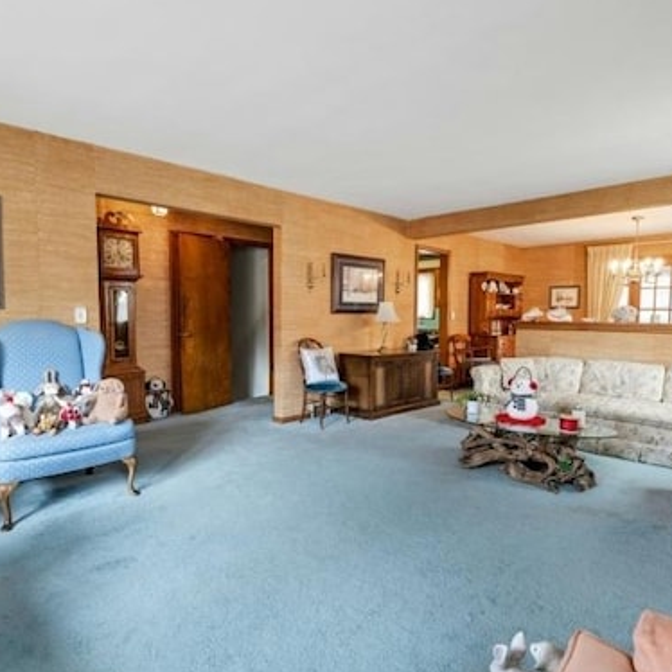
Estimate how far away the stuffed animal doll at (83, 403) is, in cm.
329.1
